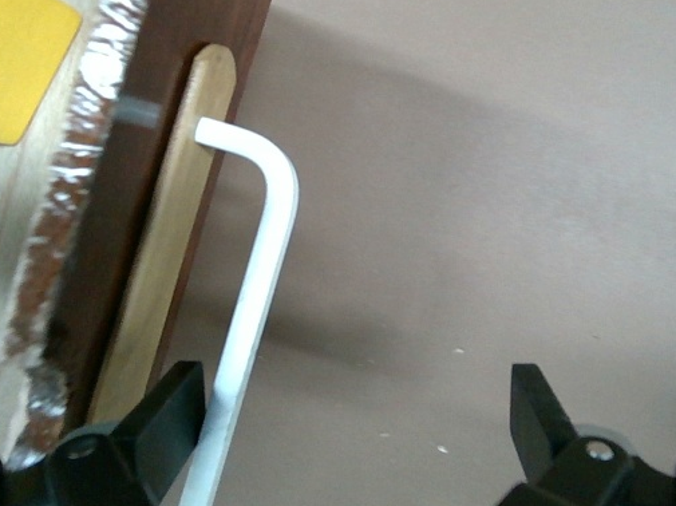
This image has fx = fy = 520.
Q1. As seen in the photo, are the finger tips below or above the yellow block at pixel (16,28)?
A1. Below

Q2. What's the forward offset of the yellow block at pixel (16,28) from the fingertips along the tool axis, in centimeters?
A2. Approximately 2.6 cm

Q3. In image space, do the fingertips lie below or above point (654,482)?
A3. Above

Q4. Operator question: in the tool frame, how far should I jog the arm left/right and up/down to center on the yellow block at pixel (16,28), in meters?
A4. Left 0.120 m, then up 0.118 m

